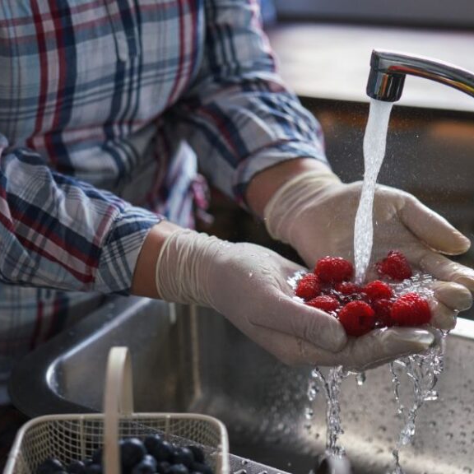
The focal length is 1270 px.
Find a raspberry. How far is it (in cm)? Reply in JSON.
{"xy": [411, 310], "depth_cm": 82.1}
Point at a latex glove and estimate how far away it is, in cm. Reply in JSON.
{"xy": [270, 304], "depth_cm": 83.7}
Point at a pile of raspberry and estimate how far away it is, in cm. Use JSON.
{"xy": [366, 296], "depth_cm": 85.8}
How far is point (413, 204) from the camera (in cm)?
91.9
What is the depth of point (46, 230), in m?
0.905
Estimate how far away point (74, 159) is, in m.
1.000
